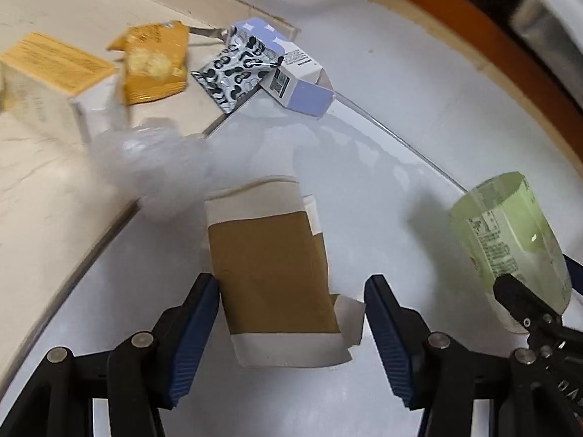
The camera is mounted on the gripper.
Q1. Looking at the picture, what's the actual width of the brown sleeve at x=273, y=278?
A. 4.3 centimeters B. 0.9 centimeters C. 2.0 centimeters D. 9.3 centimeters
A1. A.

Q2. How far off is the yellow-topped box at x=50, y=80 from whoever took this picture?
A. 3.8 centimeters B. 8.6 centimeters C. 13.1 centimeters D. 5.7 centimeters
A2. C.

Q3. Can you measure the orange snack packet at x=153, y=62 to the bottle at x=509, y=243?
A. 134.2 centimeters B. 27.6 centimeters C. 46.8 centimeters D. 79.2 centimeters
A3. B.

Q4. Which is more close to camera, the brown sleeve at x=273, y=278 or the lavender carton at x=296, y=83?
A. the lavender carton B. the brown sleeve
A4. B.

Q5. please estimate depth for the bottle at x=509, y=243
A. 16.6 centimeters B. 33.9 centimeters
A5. A.

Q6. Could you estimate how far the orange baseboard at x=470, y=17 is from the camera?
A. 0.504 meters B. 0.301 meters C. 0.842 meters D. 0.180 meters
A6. D.

